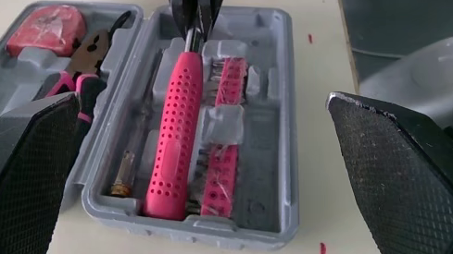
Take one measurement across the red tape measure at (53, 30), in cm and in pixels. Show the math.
Actual size ≈ 6.3 cm
Endpoints: (15, 30), (85, 30)
Apparent size = 85 − 15 = 70 px
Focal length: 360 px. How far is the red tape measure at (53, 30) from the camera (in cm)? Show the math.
Distance from the camera = focal length × actual size ÷ apparent size = 360 × 6.3 ÷ 70 = 32.4 cm
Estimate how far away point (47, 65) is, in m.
0.294
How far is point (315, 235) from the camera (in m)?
0.199
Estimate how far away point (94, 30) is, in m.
0.328
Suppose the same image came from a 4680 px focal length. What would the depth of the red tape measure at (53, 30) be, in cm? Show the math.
Distance from the camera = focal length × actual size ÷ apparent size = 4680 × 6.3 ÷ 70 = 421.2 cm
